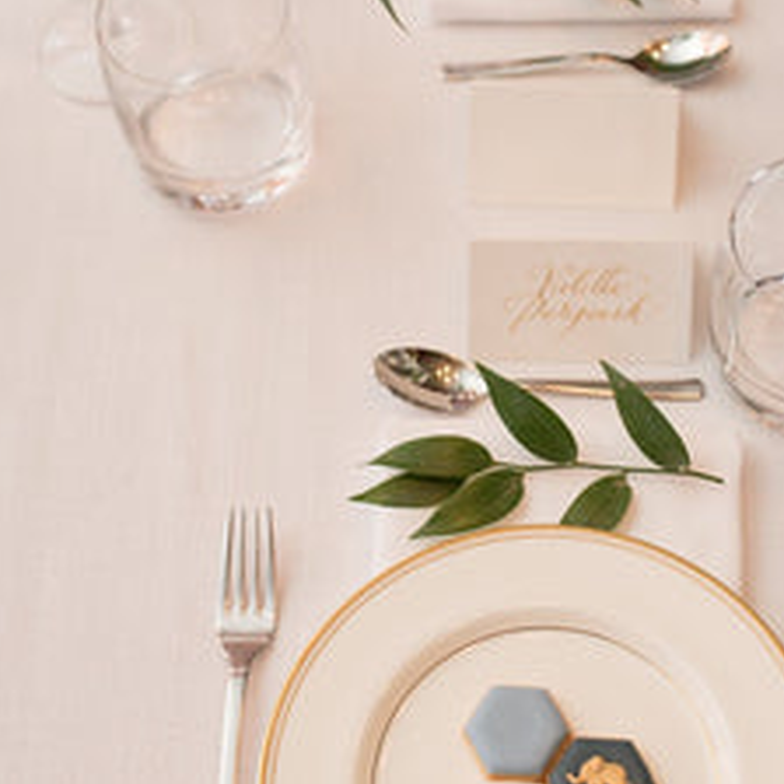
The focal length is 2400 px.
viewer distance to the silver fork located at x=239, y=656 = 114.3cm
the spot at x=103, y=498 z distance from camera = 120.1cm
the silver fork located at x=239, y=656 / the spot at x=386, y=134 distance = 34.1cm
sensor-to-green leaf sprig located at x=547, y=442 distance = 119.4cm
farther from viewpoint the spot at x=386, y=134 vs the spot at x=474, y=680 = the spot at x=386, y=134
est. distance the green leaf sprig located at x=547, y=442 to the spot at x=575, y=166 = 18.9cm
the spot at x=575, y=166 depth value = 131.2cm
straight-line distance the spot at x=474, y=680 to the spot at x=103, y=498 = 21.9cm
